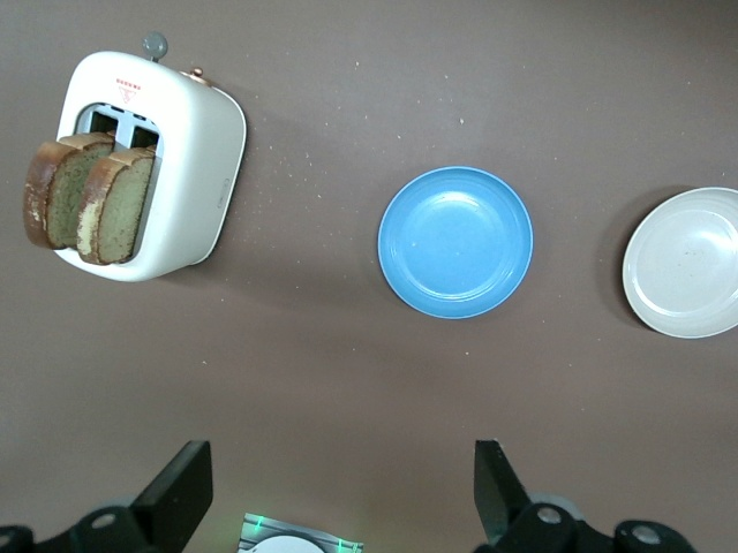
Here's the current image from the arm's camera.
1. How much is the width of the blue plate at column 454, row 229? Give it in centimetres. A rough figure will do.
20
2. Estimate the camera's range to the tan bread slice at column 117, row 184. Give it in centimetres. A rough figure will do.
38
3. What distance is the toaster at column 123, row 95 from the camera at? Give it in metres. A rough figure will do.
0.42
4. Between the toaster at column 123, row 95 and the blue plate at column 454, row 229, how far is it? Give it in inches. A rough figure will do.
16
